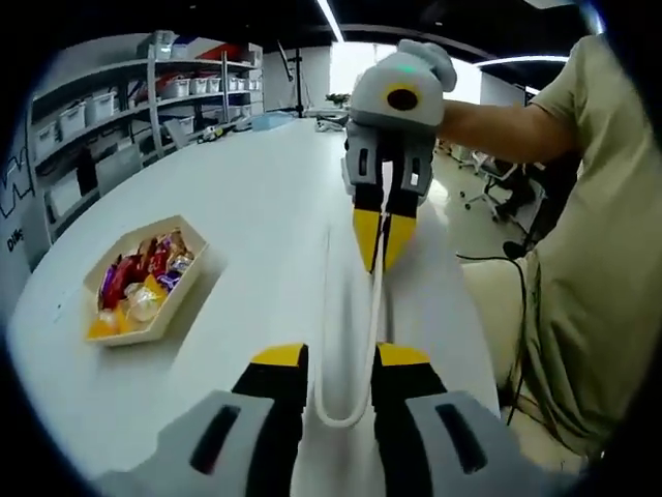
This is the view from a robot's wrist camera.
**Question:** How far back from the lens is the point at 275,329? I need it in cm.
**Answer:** Estimated at 16.3 cm.

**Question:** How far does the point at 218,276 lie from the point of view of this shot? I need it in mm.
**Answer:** Approximately 205 mm.

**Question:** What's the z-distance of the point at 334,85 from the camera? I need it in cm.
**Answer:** Close to 417.3 cm.

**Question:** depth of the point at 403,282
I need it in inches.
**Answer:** Roughly 8.1 in.

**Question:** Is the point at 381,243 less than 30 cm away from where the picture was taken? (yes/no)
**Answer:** yes

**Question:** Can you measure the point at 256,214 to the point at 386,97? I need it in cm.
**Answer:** Somewhere around 24.1 cm.

